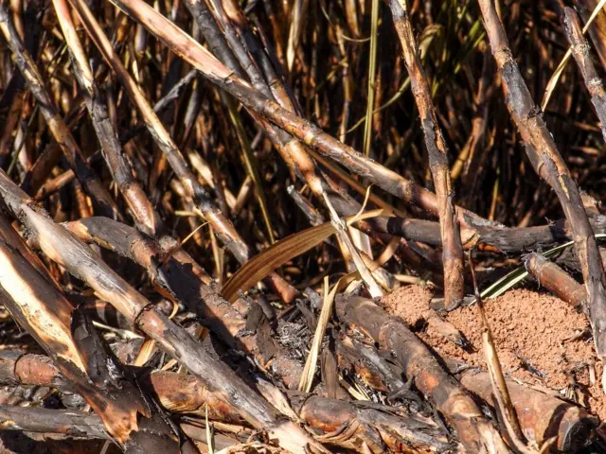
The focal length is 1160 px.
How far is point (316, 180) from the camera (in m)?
1.17
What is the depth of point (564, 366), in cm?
91.3
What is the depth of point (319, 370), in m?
0.99
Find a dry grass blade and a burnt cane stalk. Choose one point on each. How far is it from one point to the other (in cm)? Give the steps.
Dry grass blade: pixel (282, 255), depth ≈ 111.1 cm
Burnt cane stalk: pixel (423, 373), depth ≈ 89.8 cm
Difference in the image plane ≈ 14.2 cm
Depth difference = 111.1 - 89.8 = 21.3 cm
Total distance = √(difference in the image plane² + depth difference²) = √(14.2² + 21.3²) = 25.6 cm
